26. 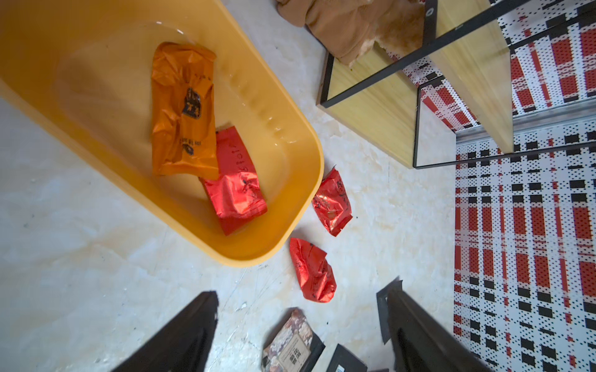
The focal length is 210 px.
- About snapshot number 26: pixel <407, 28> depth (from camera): 291 mm
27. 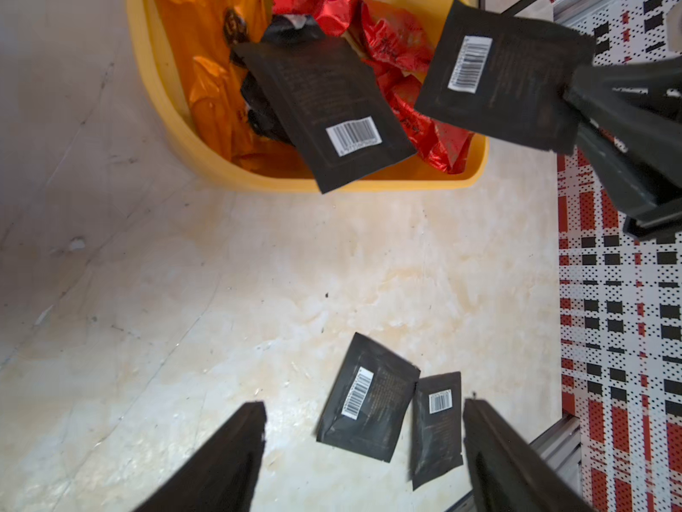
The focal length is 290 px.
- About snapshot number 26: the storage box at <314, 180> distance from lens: 245 mm
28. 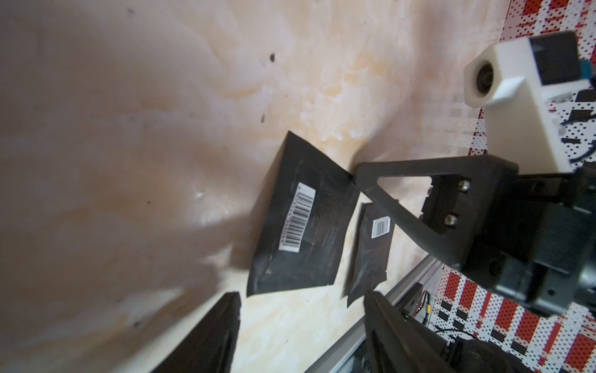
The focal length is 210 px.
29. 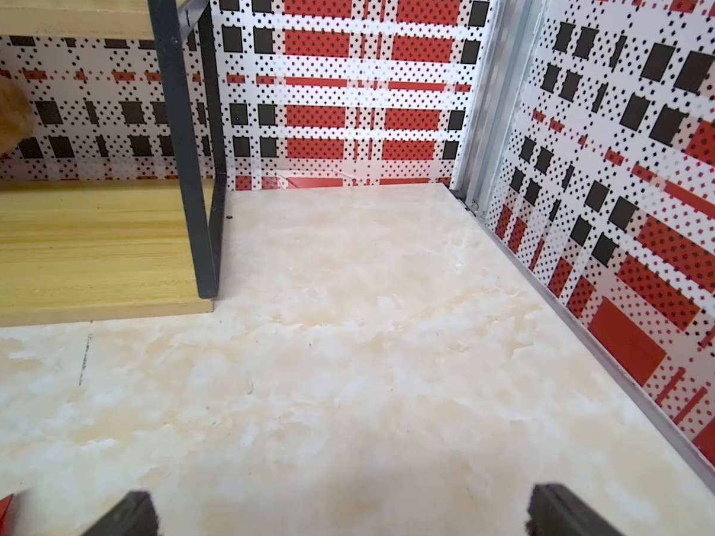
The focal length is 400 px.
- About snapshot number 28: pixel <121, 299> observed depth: 76 mm
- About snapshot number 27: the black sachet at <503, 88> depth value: 160 mm
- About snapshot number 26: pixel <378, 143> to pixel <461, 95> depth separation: 160 mm
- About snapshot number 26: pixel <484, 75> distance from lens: 283 mm
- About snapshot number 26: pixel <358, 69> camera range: 387 mm
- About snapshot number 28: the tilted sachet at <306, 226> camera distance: 132 mm
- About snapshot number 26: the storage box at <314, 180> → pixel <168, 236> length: 163 mm
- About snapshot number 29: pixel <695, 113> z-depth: 290 mm
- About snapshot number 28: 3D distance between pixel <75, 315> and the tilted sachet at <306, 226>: 101 mm
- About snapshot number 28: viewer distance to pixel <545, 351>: 417 mm
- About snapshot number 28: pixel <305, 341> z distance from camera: 170 mm
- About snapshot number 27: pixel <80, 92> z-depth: 152 mm
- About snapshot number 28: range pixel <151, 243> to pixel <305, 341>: 147 mm
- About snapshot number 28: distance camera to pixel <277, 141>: 105 mm
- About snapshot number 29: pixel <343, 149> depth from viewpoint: 490 mm
